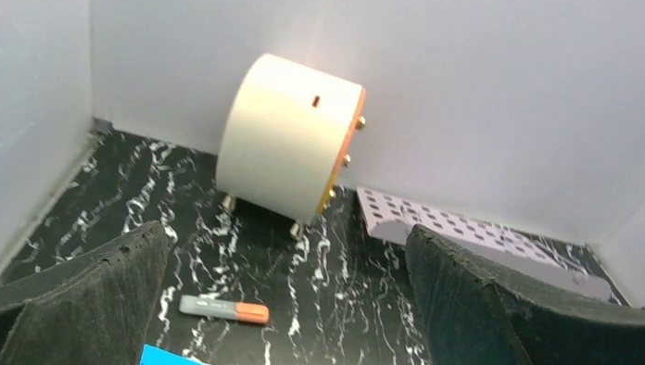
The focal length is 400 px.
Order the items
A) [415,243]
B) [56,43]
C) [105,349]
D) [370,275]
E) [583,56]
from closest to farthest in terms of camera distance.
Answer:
[105,349], [415,243], [56,43], [370,275], [583,56]

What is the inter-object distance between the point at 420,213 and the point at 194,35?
547mm

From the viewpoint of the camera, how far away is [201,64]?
714mm

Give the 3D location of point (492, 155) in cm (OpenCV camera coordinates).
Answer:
(35.2, -5.7, 86.1)

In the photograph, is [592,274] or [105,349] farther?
[592,274]

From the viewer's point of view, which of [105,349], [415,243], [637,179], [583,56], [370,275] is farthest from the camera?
[637,179]

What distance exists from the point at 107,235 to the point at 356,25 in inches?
20.72

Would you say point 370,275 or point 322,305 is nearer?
point 322,305

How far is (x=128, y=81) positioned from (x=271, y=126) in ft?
1.161

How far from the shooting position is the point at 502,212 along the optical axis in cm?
95.0

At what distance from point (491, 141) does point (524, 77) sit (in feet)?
0.448

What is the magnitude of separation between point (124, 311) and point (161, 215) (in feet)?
1.823

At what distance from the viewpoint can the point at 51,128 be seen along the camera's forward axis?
58.2cm

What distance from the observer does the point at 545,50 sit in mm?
740

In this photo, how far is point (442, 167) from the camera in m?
0.870

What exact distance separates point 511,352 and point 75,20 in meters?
0.717

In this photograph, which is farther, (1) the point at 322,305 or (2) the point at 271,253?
(2) the point at 271,253

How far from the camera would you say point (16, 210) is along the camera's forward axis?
50.9 centimetres

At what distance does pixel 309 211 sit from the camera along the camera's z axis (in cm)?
61.1

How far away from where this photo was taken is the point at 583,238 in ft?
3.306

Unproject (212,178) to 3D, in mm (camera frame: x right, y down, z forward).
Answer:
(-206, -8, 736)

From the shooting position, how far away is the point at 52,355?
0.075 meters

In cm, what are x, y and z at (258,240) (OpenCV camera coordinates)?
(-10.7, 9.5, 65.4)
